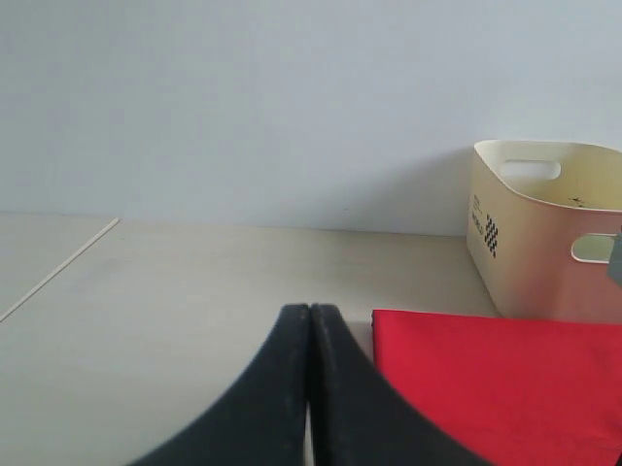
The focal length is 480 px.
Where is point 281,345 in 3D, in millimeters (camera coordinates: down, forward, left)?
(26, 93, 5)

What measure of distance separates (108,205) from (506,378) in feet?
1.845

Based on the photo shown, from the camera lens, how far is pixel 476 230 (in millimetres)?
569

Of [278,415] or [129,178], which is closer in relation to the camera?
[278,415]

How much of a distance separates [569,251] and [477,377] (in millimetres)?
137

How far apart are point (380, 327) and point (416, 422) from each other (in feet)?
1.263

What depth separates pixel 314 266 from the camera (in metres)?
0.583

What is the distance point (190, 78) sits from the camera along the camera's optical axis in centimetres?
60.4

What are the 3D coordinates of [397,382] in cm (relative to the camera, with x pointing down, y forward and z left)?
(13.4, 37.8, -6.9)

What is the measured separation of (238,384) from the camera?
80mm

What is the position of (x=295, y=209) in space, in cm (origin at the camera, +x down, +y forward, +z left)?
(-0.3, 67.2, 1.9)

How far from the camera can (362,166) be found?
637 mm

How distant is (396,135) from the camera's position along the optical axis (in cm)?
61.5

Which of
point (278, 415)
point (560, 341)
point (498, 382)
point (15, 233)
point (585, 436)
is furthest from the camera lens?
point (15, 233)

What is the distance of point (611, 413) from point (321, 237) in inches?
15.21

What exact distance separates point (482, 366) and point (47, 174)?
61.2 centimetres

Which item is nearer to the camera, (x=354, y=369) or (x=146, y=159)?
(x=354, y=369)

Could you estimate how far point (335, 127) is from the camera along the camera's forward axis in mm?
616

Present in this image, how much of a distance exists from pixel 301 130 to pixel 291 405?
564mm

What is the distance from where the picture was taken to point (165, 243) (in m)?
0.637

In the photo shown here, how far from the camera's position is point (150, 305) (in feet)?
1.647

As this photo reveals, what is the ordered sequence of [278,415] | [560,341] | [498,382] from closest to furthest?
[278,415] < [498,382] < [560,341]

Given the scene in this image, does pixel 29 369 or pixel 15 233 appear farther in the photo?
pixel 15 233
